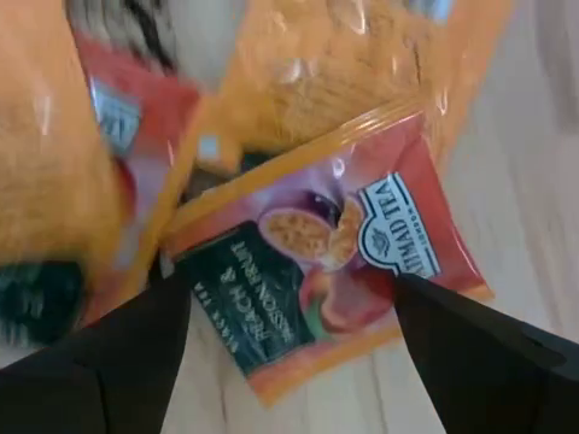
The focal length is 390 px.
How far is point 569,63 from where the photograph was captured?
11.5cm

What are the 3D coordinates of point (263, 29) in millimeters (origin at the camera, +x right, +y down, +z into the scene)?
(-6, -45, 94)

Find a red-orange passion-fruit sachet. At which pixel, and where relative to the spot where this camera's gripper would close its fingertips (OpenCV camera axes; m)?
(321,271), offset (0.007, -0.004, -0.002)

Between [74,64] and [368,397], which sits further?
[368,397]

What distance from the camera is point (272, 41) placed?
9.5 centimetres

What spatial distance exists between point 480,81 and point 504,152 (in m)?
0.022

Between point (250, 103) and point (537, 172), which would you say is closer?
point (250, 103)

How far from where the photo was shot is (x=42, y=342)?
0.332ft

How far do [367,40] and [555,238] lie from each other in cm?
8.3

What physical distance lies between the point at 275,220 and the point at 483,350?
2.13 inches

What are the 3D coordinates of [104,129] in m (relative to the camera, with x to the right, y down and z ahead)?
(-0.044, -0.021, 0.090)

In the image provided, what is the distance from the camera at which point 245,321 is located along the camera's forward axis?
4.26 inches

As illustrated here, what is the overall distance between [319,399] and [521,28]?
0.122 meters

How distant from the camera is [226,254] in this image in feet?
0.340

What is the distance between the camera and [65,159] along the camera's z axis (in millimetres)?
88

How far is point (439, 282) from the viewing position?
113 millimetres

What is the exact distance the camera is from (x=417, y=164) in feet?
0.351

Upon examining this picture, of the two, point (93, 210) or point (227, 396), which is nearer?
point (93, 210)
